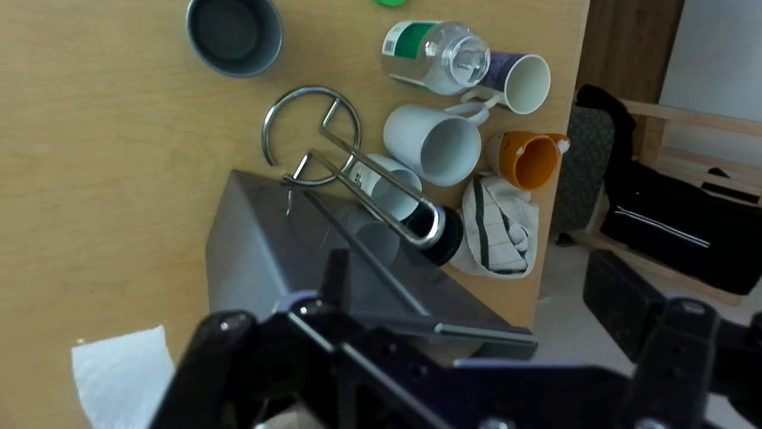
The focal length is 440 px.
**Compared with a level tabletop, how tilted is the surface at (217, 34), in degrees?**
5

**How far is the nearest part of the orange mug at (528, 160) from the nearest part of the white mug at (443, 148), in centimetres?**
6

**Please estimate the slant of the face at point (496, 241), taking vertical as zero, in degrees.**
75

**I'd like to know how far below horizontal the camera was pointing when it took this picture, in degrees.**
56

